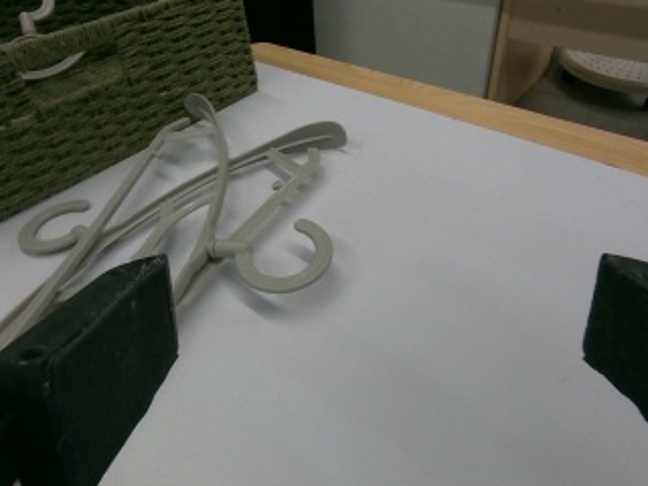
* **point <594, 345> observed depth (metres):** 0.090
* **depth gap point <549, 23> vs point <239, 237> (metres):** 0.927
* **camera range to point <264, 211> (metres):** 0.338
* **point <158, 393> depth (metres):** 0.249
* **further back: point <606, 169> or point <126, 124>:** point <126, 124>
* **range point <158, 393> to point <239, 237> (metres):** 0.116
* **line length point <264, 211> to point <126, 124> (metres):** 0.188
